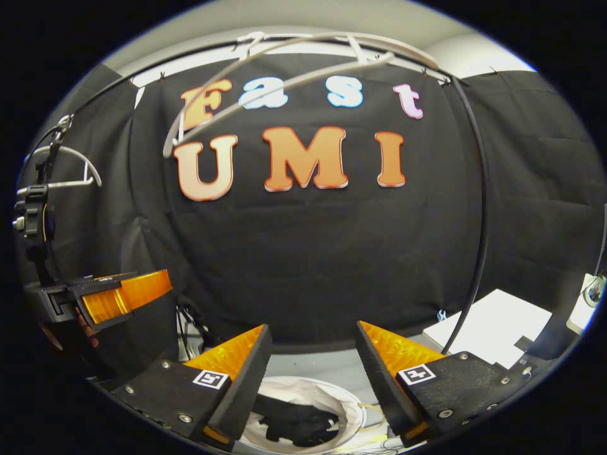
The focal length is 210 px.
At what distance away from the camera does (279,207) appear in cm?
93.6

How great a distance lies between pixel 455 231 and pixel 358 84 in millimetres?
1311

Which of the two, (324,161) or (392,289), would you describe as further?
(392,289)

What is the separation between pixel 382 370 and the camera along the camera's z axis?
2.71 inches

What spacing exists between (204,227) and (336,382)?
1.45 m

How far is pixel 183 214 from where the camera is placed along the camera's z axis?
930 mm

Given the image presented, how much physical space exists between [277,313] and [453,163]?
1.60 metres

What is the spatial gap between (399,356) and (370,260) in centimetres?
104.2

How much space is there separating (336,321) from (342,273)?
0.42 metres

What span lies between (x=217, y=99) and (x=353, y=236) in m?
1.16

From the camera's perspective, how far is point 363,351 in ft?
0.35

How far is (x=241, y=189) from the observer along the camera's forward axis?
91.6cm

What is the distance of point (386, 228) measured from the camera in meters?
1.03

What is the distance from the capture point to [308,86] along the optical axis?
36.55 inches

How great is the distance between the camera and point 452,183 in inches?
42.50

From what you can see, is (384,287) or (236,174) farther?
(384,287)

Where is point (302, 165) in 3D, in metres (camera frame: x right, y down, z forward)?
(-0.006, -0.332, 0.923)

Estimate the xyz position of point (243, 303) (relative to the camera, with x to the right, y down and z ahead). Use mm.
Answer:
(-341, 486, 1037)

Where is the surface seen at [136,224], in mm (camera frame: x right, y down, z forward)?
(-892, -29, 811)

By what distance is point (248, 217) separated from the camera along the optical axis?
36.54 inches
